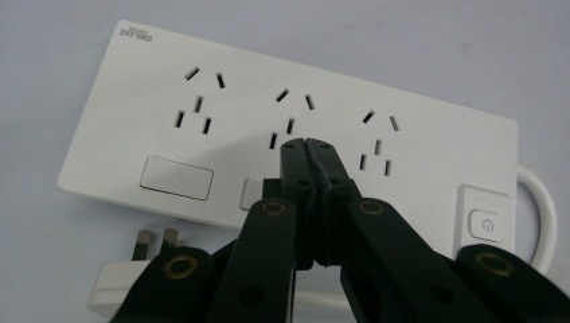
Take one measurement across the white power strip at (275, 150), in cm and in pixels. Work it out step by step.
Actual size ≈ 20.8 cm
Edge pixels: (87, 103), (514, 210)
Apparent size = sqrt((514 - 87)^2 + (210 - 103)^2) = 440 px
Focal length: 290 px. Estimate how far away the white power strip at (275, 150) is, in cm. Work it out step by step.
Depth = focal length * actual size / apparent size = 290 * 20.8 / 440 = 13.7 cm
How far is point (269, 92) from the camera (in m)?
0.14
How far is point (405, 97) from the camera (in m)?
0.15
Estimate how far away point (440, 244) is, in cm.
13.7
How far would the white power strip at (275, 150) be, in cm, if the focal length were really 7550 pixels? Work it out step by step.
Depth = focal length * actual size / apparent size = 7550 * 20.8 / 440 = 356.9 cm
